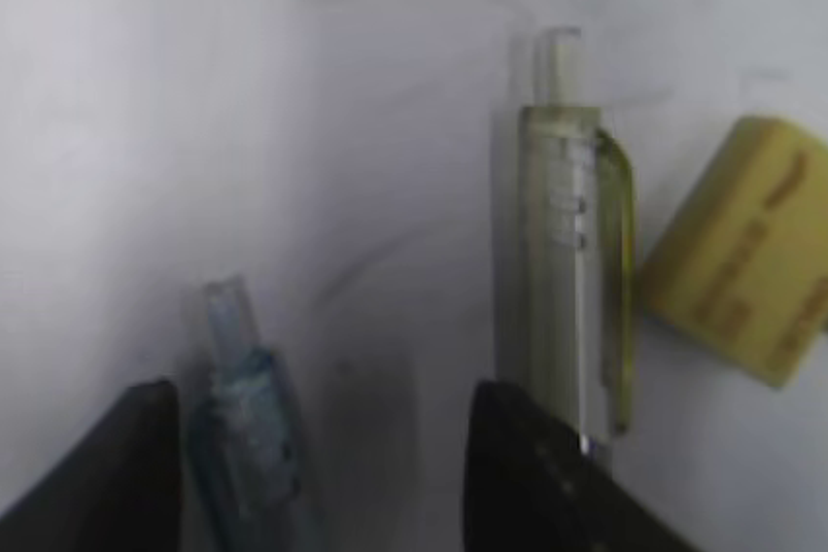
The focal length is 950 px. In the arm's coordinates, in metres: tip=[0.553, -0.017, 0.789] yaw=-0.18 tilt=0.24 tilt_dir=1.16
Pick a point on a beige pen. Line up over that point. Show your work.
Beige pen: at (564, 271)
Going straight down, the gripper lands at: (314, 425)
Gap right in the picture ≈ 0.034 m
Gap up in the picture ≈ 0.024 m
Picture right, in the arm's axes = (cos(yaw), sin(yaw)) = (cos(-0.18), sin(-0.18)) = (0.984, -0.179)
Picture up, in the arm's axes = (-sin(yaw), cos(yaw)) = (0.179, 0.984)
Move = gap right × picture right + gap up × picture up = 0.034 × (0.984, -0.179) + 0.024 × (0.179, 0.984) = (0.038, 0.018) m
Target = tip + move = (0.553, -0.017) + (0.038, 0.018) = (0.591, 0.001) m
Distance to move = √(0.038² + 0.018²) = 0.042 m
Lined up to begin with (within 0.02 m)? 0.042 ≥ 0.02, so no
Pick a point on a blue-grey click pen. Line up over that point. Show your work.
Blue-grey click pen: at (265, 523)
Going straight down, the gripper lands at: (314, 425)
Gap right in the picture ≈ -0.007 m
Gap up in the picture ≈ -0.011 m
Picture right, in the arm's axes = (cos(yaw), sin(yaw)) = (cos(-0.18), sin(-0.18)) = (0.984, -0.179)
Picture up, in the arm's axes = (-sin(yaw), cos(yaw)) = (0.179, 0.984)
Move = gap right × picture right + gap up × picture up = -0.007 × (0.984, -0.179) + (-0.011) × (0.179, 0.984) = (-0.009, -0.010) m
Target = tip + move = (0.553, -0.017) + (-0.009, -0.010) = (0.544, -0.027) m
Distance to move = √((-0.009)² + (-0.010)²) = 0.013 m
Lined up to begin with (within 0.02 m)? 0.013 < 0.02, so yes
